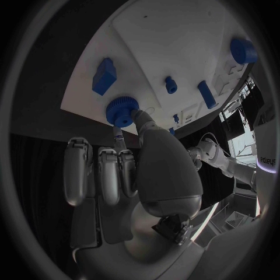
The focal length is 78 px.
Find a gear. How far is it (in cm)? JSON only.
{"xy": [122, 111], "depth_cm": 11.3}
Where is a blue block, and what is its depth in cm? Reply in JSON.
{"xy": [104, 76], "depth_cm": 5.1}
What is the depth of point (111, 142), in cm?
28.2
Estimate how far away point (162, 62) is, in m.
0.063
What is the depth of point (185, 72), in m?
0.074
